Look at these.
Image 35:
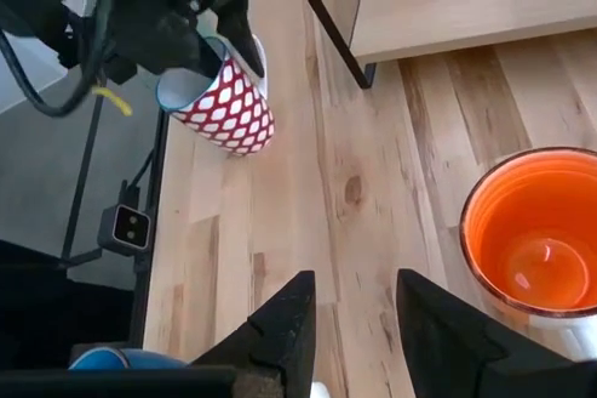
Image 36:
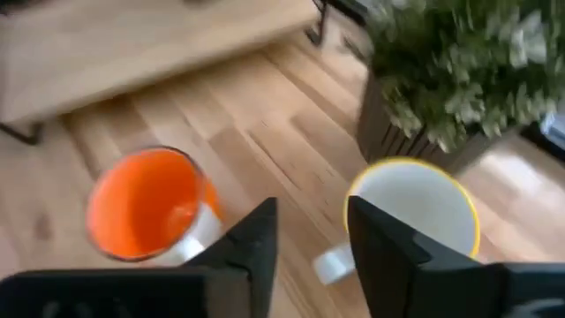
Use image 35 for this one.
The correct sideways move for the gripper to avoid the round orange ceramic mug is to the left.
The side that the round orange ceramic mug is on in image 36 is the left.
